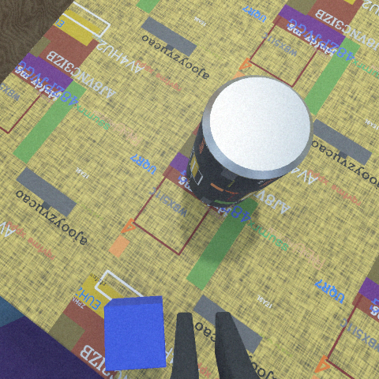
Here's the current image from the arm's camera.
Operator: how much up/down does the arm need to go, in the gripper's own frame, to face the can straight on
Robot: Up 5.5 cm
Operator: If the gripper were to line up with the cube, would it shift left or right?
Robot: Left
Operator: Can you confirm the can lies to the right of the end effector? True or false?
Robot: True
